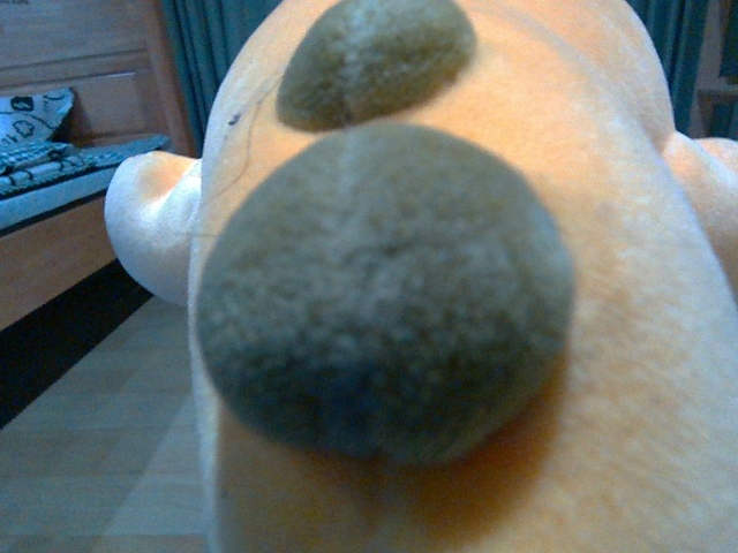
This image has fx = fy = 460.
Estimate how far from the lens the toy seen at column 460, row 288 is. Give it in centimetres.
5.7
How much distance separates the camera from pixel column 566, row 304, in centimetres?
6.0
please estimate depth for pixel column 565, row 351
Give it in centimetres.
6.2
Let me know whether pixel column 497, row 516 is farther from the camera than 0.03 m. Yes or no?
Yes.
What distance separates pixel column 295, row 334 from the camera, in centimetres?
5.8
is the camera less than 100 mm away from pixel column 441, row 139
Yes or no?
Yes.
